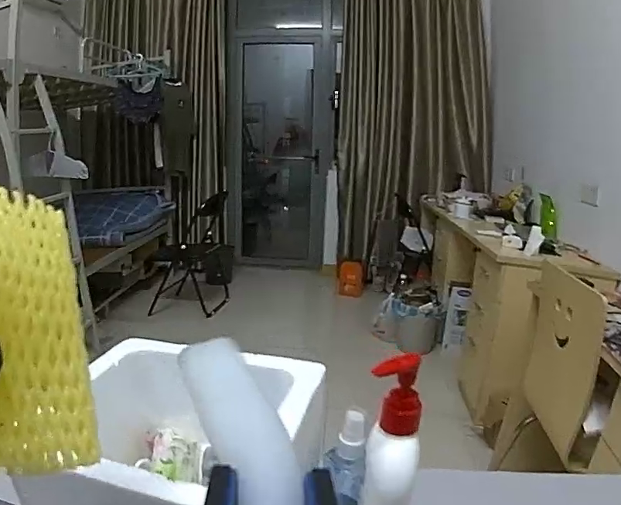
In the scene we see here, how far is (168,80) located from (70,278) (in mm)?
3699

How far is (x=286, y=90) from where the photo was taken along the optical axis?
12.244ft

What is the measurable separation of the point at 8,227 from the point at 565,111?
262.7 cm

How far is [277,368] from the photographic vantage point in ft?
1.124

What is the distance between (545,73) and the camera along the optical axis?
7.921 feet

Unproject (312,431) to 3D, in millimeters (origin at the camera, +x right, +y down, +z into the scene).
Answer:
(3, 124, 315)

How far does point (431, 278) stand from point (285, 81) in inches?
77.45

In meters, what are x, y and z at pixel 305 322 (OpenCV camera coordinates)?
(-0.027, 0.421, 2.830)

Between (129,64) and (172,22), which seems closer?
(129,64)

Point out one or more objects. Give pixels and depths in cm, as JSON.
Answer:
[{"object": "white foam sleeve", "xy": [249, 444], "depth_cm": 11.4}]

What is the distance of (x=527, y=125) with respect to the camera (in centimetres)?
275.1

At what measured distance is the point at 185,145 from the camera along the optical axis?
3.503 m

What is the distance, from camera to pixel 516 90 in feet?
9.519

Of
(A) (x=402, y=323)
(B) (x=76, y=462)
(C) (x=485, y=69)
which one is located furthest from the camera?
(C) (x=485, y=69)

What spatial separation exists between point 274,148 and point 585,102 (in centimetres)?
246.0

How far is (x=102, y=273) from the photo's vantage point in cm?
299.4

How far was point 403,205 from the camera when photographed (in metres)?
3.134
